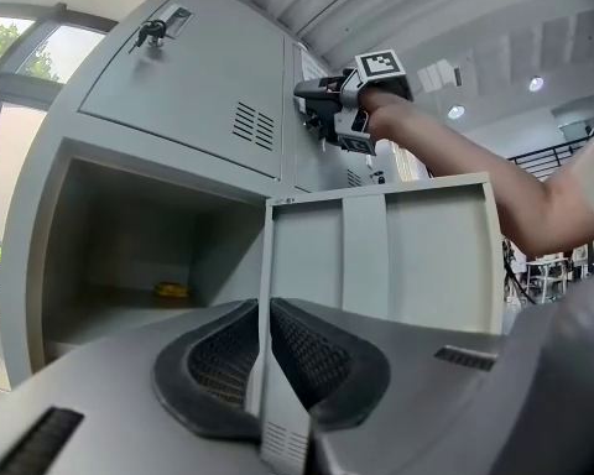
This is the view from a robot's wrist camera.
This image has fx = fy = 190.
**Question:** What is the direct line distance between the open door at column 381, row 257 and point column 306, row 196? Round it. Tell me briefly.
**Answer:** About 11 centimetres apart.

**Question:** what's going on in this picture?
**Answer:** a gripper is at the door of an open grey metal locker with a small yellow item inside, while someone's arm reaches up with another device near the lockers above.

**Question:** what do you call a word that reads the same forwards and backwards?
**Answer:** it's called a palindrome, like "level".

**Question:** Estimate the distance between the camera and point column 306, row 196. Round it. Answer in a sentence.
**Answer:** The camera is 22 centimetres from point column 306, row 196.

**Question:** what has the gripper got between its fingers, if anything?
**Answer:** it's got the edge of the open locker door between its fingers.

